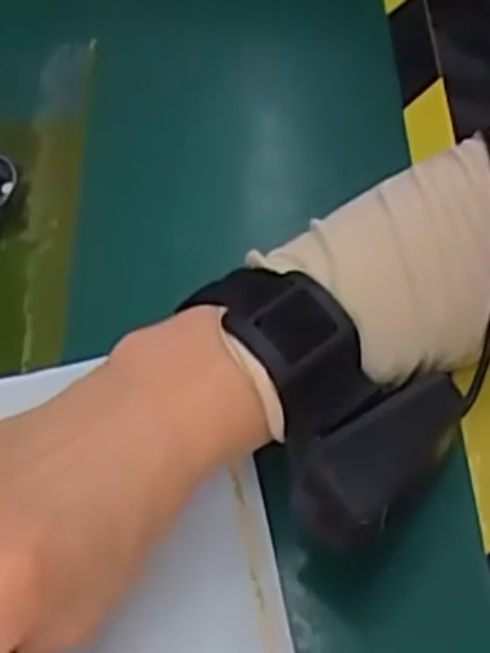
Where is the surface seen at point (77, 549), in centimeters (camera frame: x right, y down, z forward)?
(-4.4, 5.9, 25.9)

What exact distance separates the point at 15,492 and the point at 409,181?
180 mm

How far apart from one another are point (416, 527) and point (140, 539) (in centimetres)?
10.5

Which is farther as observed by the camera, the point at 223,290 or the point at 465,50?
the point at 465,50

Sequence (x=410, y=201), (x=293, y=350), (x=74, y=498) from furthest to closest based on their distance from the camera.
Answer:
(x=410, y=201)
(x=293, y=350)
(x=74, y=498)

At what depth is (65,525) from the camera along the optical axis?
256 mm

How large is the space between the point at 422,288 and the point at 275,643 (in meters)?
0.128

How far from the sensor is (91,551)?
0.265m

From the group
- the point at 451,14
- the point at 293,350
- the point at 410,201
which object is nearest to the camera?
the point at 293,350

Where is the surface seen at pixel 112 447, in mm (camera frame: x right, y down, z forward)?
(-38, 35, 281)

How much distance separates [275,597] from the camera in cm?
31.7

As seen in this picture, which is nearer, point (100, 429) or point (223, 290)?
point (100, 429)

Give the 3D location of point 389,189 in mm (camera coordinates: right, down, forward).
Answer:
(53, -50, 350)

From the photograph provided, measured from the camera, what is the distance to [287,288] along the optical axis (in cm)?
31.4

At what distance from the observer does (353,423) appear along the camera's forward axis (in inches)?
12.07

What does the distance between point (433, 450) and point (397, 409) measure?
0.025 metres

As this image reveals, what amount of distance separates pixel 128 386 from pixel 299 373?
0.174ft

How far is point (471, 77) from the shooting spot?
0.772m

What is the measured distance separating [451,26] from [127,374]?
0.547m

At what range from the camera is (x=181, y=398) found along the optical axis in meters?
0.290

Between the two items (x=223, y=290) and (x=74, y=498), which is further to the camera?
(x=223, y=290)

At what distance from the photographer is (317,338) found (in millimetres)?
307

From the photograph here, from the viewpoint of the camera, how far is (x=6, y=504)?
0.258 m
